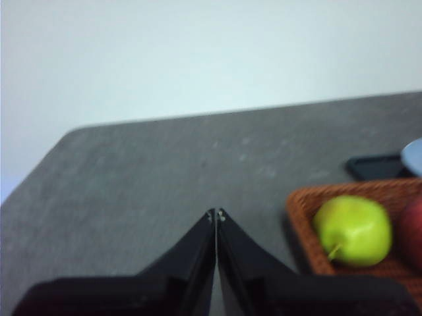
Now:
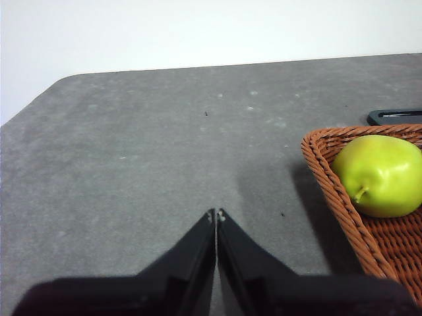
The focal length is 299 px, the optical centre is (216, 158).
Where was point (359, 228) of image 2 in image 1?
hidden
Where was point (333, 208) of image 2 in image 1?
[312, 265]
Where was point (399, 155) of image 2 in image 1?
[363, 216]
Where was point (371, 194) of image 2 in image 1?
[343, 251]
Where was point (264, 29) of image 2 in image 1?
[252, 81]
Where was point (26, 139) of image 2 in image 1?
[43, 197]
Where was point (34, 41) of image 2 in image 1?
[44, 99]
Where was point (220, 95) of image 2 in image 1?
[215, 145]
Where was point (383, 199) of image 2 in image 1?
[352, 254]
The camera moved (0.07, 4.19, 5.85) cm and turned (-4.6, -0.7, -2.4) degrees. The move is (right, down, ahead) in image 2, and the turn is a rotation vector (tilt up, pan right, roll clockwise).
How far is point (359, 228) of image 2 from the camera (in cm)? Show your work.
Same point in image 1: hidden, so can't triangulate
Estimated depth ≈ 19.4 cm
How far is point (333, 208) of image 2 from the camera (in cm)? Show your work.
Same point in image 1: (312, 265)
Lens distortion: small
With the camera's turn undone = (312, 265) rotated by (4.6, 0.7, 2.4) degrees = (310, 243)
Parallax in y = 243 - 208 = 35 px
Pixels from centre = 243 - 158 = 85 px
Depth = (focal length * move down - pixels from centre * move ahead) / parallax = (299 * 4.19 - 85 * 5.85) / 35 = (1252.81 - 497.25) / 35 = 755.56 / 35 = 21.6 cm
